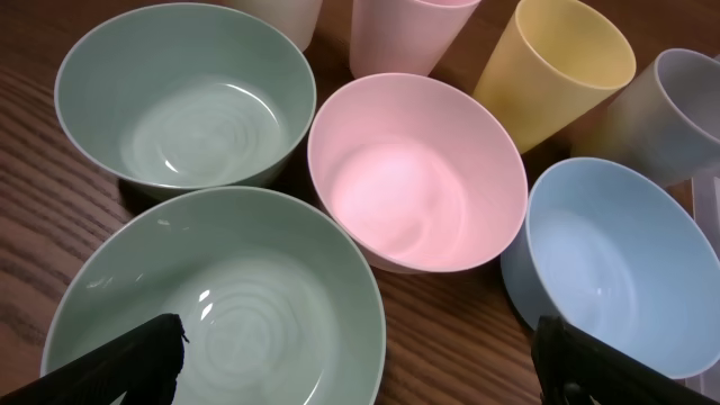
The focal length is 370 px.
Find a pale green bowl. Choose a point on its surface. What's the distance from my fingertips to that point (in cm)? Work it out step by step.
Where the fingertips would meet: at (357, 332), depth ≈ 9.5 cm
Pale green bowl: at (224, 304), depth ≈ 18.2 cm
Forward = object depth - fingertip depth = 18.2 - 9.5 = 8.7 cm
Right of the fingertips ≈ -6.7 cm
Down from the fingertips ≈ 1.7 cm
Total distance = sqrt(forward^2 + right^2 + down^2) = sqrt(8.7^2 + (-6.7)^2 + 1.7^2) = 11.1 cm
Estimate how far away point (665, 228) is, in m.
0.22
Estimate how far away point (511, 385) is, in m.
0.20
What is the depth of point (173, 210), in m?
0.15
